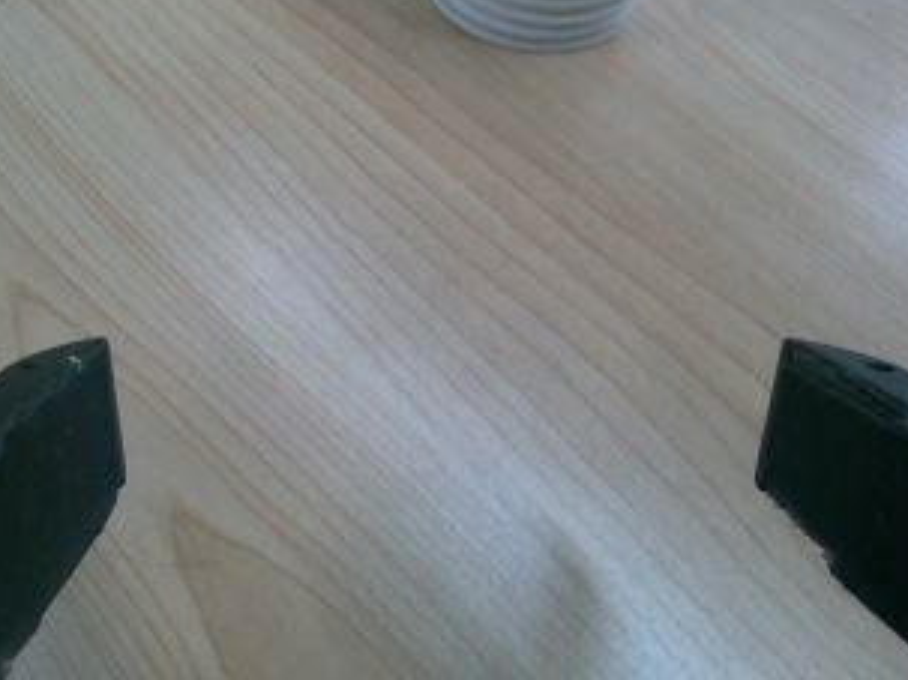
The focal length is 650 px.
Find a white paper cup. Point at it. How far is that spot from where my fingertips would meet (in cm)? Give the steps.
Where the fingertips would meet: pixel (430, 357), depth ≈ 11.2 cm
White paper cup: pixel (528, 4), depth ≈ 19.8 cm
Ahead = object depth − fingertip depth = 19.8 − 11.2 = 8.6 cm
Right of the fingertips ≈ 3.7 cm
Down from the fingertips ≈ -10.3 cm
Distance = √(ahead² + right² + down²) = √(8.6² + 3.7² + (-10.3)²) = 13.9 cm
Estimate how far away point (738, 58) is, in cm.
21.5
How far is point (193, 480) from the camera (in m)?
0.138
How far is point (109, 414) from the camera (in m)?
0.085
